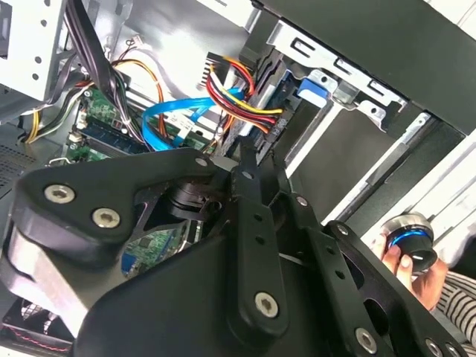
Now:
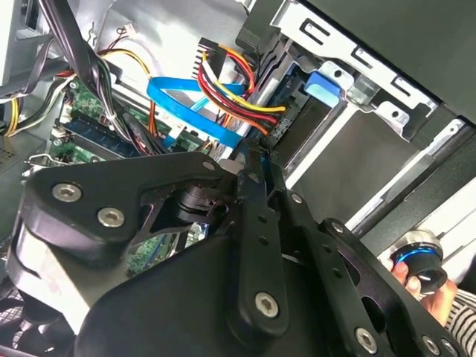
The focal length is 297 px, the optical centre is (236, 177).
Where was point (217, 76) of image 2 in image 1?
[222, 84]
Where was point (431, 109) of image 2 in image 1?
[401, 106]
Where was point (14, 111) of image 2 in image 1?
[35, 119]
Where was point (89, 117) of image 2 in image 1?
[102, 122]
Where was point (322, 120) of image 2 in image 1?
[313, 117]
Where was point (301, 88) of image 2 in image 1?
[295, 93]
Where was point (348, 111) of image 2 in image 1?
[335, 109]
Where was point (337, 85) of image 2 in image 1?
[324, 88]
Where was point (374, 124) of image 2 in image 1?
[357, 119]
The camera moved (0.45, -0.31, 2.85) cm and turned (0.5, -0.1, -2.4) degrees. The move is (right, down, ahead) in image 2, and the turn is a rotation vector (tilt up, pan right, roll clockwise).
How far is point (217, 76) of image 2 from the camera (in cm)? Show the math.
Same point in image 1: (222, 84)
Lens distortion: small
Without the rotation = (222, 84) rotated by (-0.5, 0.1, 2.4) degrees = (226, 86)
Disparity in y = 86 − 76 = 10 px
Pixels from centre = 86 − 177 = -91 px
Depth = (focal length × move down − pixels from centre × move ahead) / disparity = (297 × (-0.31) − (-91) × 2.85) / 10 = (-92.07 − (-259.35)) / 10 = 167.28 / 10 = 16.7 cm
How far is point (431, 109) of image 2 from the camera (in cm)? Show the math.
Same point in image 1: (401, 106)
Lens distortion: small
Without the rotation = (401, 106) rotated by (-0.5, 0.1, 2.4) degrees = (404, 116)
Disparity in x = 404 − 431 = -27 px
Pixels from centre = 404 − 236 = 168 px
Depth = (focal length × move right − pixels from centre × move ahead) / disparity = (297 × 0.45 − 168 × 2.85) / (-27) = (133.65 − 478.8) / (-27) = -345.15 / (-27) = 12.8 cm
